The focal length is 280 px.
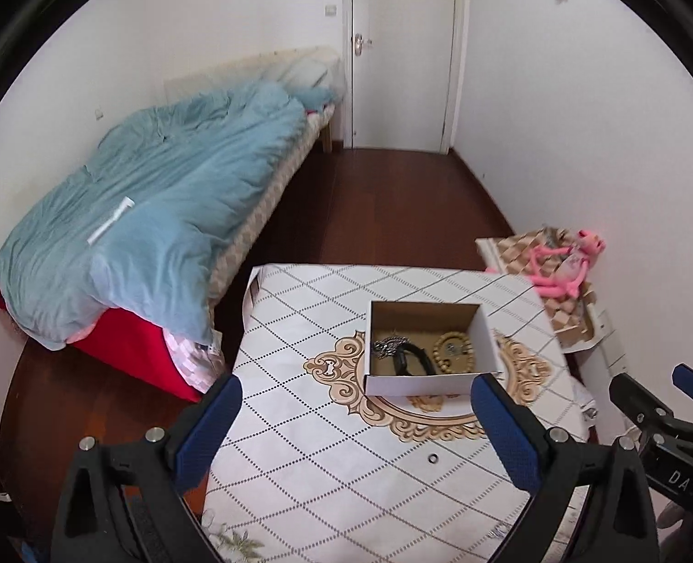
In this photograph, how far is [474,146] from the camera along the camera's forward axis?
1.770 meters

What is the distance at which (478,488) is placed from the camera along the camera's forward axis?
269 mm

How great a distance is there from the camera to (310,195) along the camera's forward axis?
1699 mm

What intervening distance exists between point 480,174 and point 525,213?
2.217ft

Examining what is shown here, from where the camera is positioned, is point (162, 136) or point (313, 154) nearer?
point (162, 136)

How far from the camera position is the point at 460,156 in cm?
207.0

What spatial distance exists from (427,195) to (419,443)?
1.639 meters

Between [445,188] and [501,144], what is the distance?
20.98 inches

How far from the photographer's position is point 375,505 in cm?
26.8

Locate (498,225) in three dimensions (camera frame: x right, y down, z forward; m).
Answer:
(0.891, -0.338, 1.469)

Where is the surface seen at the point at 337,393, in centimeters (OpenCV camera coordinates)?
(-1.3, 16.1, 38.4)

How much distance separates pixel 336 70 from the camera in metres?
1.716

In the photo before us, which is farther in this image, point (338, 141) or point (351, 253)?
point (338, 141)

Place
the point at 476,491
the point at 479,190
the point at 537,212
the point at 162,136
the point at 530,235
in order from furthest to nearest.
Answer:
the point at 479,190 → the point at 162,136 → the point at 537,212 → the point at 530,235 → the point at 476,491

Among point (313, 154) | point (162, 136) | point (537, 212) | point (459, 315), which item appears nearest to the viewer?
point (459, 315)

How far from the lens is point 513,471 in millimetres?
65

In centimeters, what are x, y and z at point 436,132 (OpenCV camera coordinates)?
(78.6, -133.1, 215.4)

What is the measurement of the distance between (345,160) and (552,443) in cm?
230.0

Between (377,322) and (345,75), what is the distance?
7.310ft

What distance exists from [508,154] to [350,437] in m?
1.597

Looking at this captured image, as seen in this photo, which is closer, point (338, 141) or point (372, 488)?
point (372, 488)

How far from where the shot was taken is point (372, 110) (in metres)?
2.070

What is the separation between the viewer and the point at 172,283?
1.349 ft
